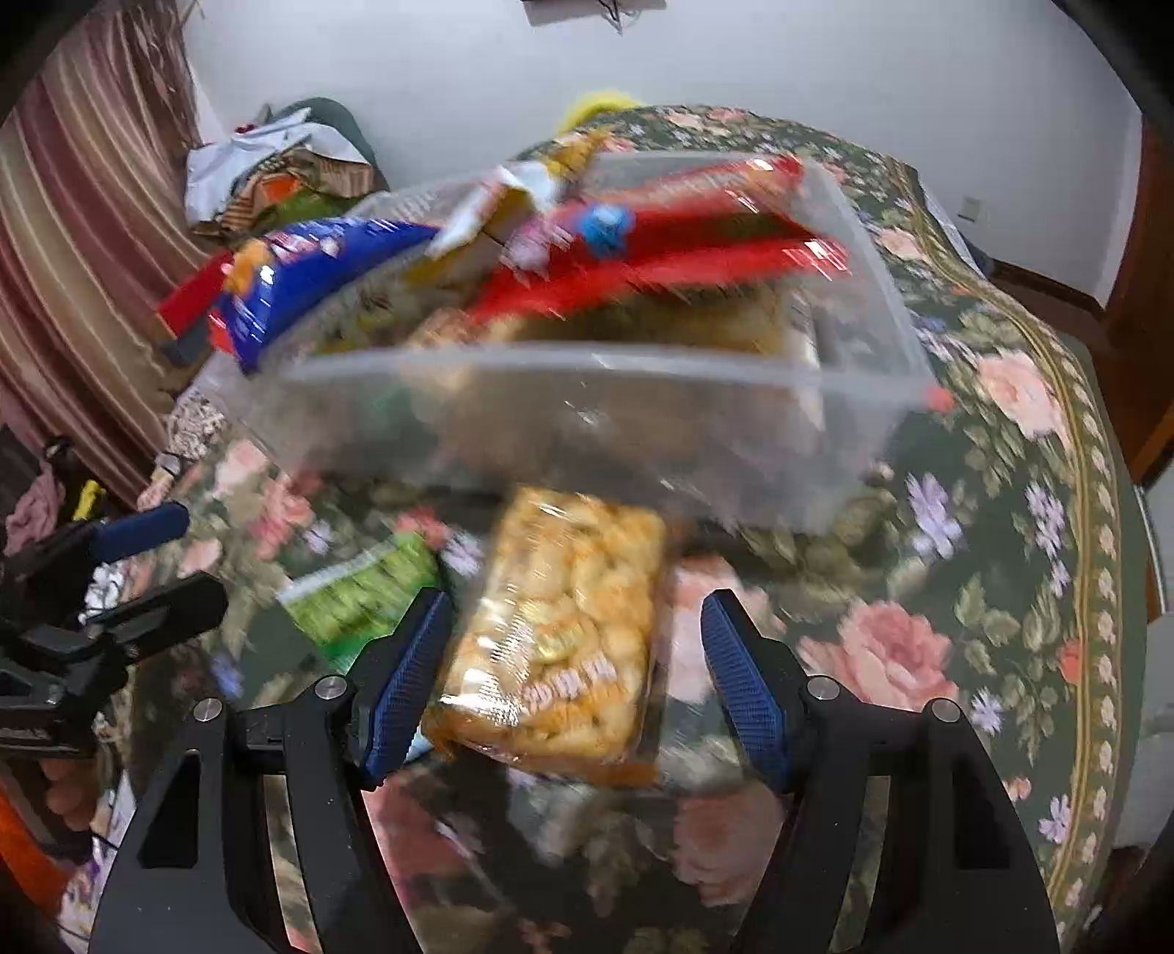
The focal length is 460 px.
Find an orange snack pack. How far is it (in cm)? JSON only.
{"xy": [566, 639], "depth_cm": 10.5}
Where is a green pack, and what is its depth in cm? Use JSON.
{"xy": [360, 595], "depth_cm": 13.3}
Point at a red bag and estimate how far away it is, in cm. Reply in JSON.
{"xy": [661, 243], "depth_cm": 8.9}
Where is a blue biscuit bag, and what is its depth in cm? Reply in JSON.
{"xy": [309, 272], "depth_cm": 12.8}
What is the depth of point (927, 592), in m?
0.115
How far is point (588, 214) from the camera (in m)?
0.097
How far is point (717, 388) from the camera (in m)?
0.090
